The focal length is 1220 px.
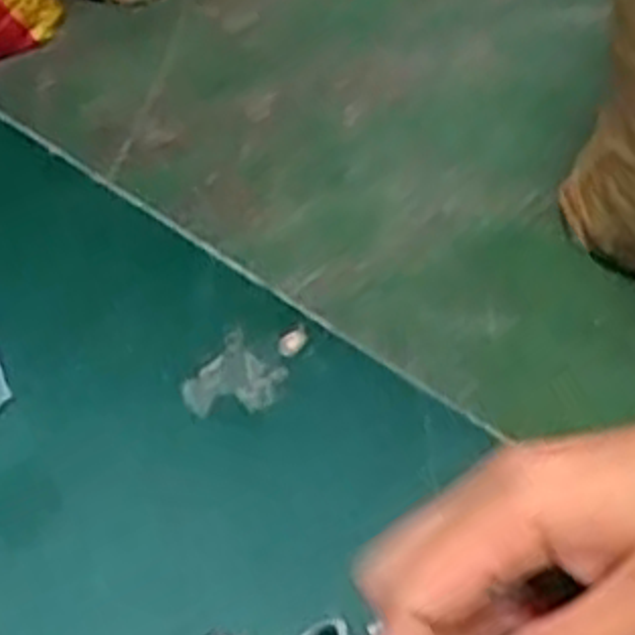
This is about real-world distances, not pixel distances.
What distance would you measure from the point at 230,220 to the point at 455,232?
282 mm

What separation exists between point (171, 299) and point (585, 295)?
0.92 meters

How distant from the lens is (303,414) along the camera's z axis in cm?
41.6

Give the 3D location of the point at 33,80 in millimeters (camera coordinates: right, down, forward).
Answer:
(-416, -350, 1808)

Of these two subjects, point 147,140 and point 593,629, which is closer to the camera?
point 593,629

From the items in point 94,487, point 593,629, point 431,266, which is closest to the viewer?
point 593,629

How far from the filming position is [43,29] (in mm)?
1815

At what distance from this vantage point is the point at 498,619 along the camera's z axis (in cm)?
29.6

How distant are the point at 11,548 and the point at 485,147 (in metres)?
1.21

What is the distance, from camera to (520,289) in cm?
135.3

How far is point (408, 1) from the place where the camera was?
176.6cm

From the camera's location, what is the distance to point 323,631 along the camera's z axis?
362 millimetres

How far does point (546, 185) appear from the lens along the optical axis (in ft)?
4.76

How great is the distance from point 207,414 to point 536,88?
124.1cm

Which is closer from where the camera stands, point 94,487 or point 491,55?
point 94,487

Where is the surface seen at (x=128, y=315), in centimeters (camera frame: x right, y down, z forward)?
(-6.8, -0.1, 45.5)

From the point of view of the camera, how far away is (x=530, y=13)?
1.67 meters

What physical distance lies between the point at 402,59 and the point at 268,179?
278 mm

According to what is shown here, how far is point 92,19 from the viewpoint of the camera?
6.027ft

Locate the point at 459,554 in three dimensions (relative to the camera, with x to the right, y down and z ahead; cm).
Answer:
(3.3, 5.4, 28.5)

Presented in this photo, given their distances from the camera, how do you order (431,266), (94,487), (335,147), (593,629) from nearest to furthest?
(593,629) → (94,487) → (431,266) → (335,147)

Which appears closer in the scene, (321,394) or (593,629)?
(593,629)

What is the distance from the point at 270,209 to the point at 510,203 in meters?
0.30
